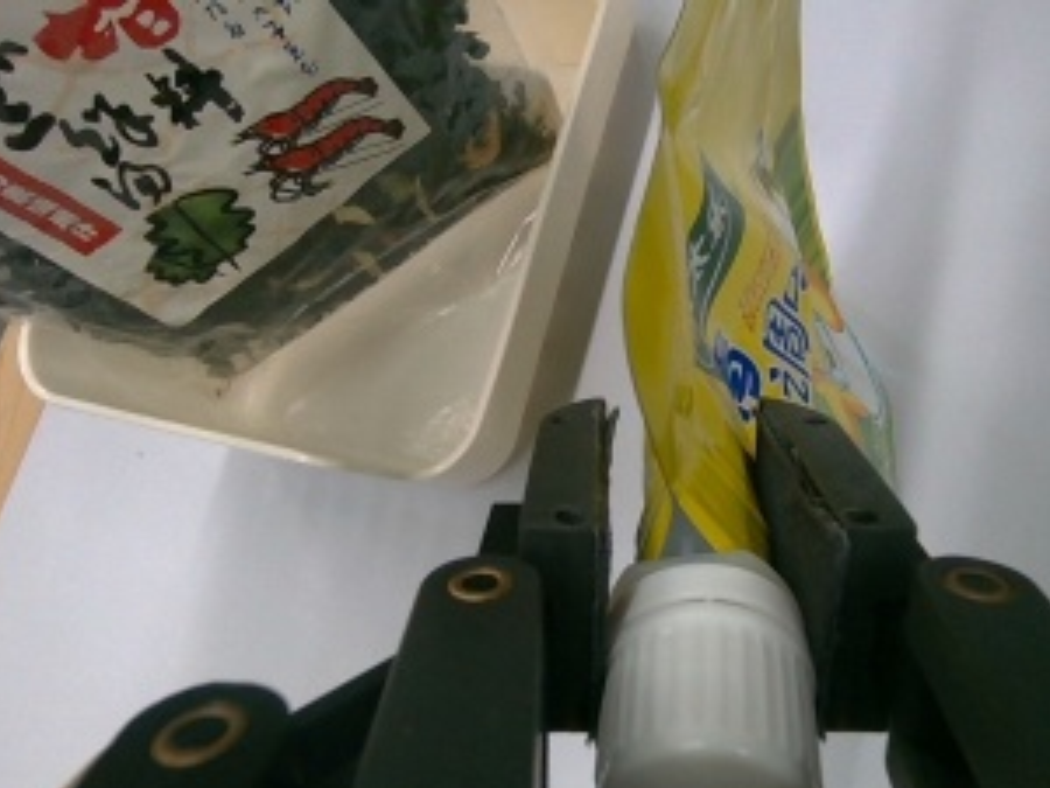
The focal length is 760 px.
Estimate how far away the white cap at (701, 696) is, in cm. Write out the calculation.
Physical size ≈ 2.1 cm
Opposite edges: (603, 696), (813, 696)
Size in the image = 813 - 603 = 210 px
Depth = focal length · physical size / size in the image = 760 · 2.1 / 210 = 7.6 cm
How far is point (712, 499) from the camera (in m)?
0.090
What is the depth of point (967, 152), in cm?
26.8
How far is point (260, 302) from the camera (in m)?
0.241
